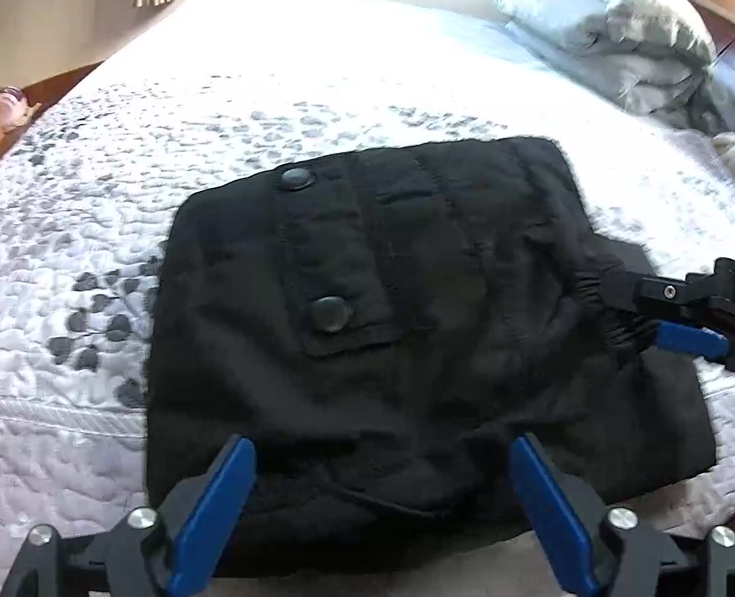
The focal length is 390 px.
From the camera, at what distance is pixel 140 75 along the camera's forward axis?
22.19 inches

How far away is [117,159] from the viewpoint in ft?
1.20

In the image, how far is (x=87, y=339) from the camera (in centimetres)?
22.0

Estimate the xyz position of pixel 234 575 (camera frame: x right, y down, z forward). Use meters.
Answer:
(-0.066, 0.129, 0.144)

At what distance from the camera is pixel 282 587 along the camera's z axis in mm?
154

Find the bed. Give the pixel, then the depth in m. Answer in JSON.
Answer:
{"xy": [62, 330], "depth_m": 0.220}

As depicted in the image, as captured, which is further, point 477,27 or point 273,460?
point 477,27

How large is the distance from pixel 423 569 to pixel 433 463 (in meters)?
0.08

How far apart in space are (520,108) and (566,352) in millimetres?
619

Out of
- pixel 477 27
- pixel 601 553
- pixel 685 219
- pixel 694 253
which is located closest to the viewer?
pixel 601 553

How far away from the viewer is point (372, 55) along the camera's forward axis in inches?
27.96

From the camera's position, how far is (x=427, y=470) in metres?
0.15

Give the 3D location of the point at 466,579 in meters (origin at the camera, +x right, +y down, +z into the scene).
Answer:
(0.053, 0.151, 0.168)

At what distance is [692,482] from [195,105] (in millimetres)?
712

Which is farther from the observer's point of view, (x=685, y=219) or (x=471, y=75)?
(x=471, y=75)

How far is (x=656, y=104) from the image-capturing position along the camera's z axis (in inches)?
32.90

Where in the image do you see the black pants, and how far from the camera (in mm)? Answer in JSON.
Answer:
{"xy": [419, 330], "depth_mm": 170}

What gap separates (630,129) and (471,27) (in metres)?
0.72

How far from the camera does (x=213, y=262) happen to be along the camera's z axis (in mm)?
193
